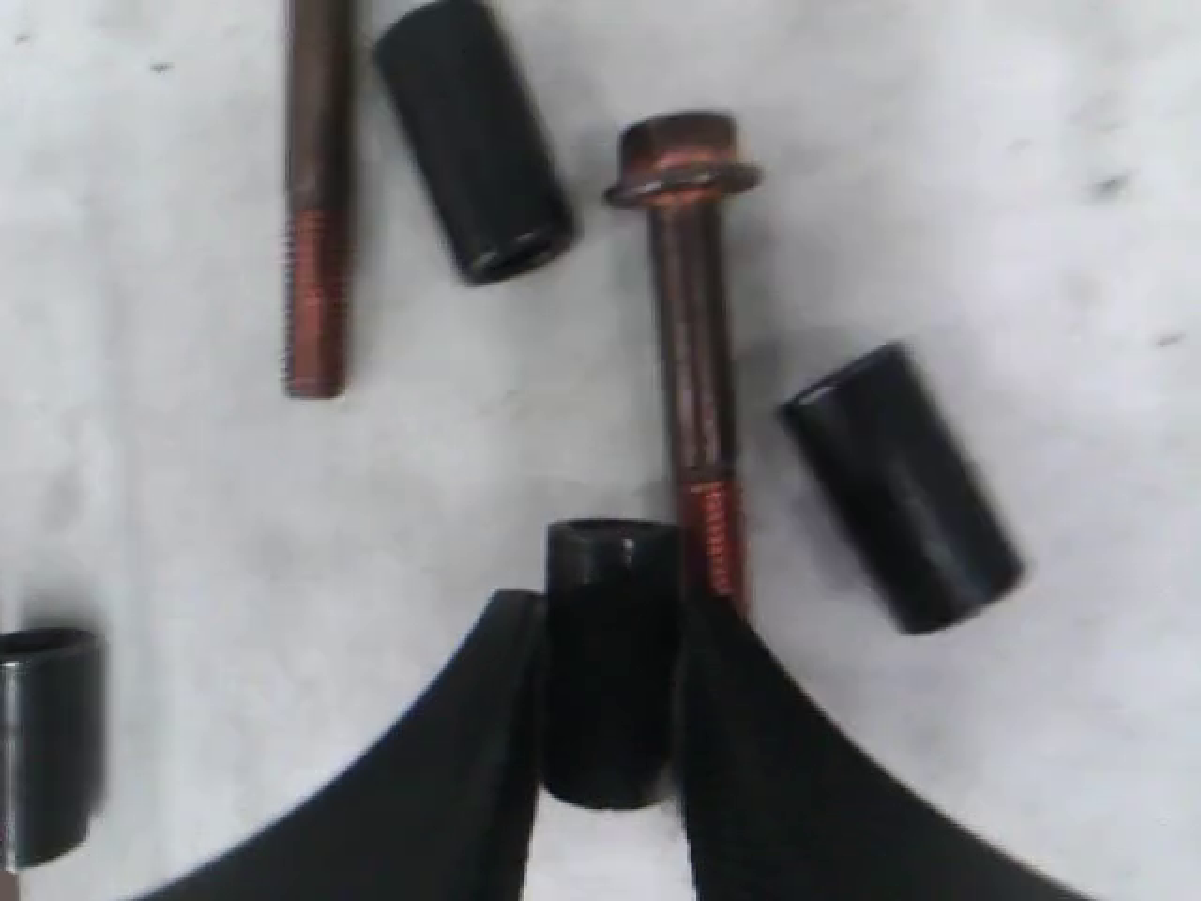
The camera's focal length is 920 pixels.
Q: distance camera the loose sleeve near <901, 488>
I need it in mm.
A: Maybe 118mm.
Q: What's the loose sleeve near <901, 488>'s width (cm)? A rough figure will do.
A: Probably around 2cm.
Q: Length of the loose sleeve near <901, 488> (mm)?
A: It's about 35mm long.
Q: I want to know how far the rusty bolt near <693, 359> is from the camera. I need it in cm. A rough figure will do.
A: About 13cm from the camera.
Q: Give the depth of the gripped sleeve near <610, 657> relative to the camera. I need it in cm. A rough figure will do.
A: The depth is 11cm.
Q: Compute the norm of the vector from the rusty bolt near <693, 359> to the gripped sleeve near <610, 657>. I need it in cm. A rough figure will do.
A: Around 4cm.
